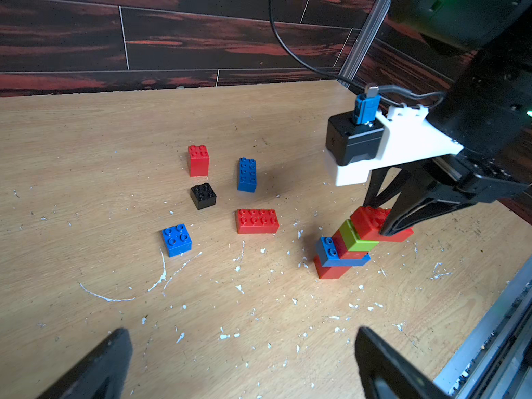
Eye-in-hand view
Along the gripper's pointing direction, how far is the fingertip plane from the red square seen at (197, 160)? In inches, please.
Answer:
12.4 in
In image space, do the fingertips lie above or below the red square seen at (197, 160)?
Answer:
below
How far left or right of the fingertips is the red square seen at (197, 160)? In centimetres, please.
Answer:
left 6.4 cm
